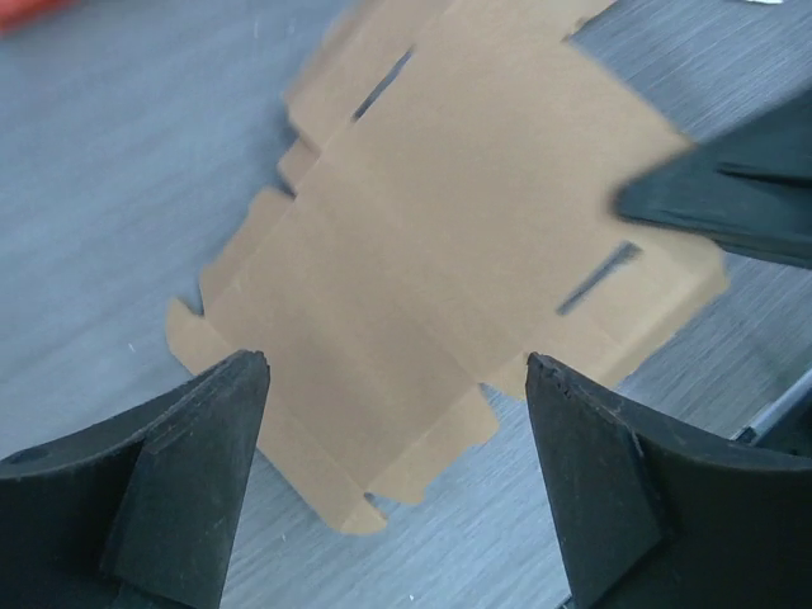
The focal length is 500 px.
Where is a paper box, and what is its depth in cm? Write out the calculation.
Location: (449, 244)
Edge pixels: (238, 348), (639, 100)
Size in pixels = sqrt((639 - 238)**2 + (348 - 100)**2) = 471 px
Actual size ~ 21.4 cm
Distance = focal length * actual size / size in pixels = 500 * 21.4 / 471 = 22.7 cm
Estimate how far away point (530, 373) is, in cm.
14.5
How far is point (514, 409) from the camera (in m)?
0.290
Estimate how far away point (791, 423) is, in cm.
32.3
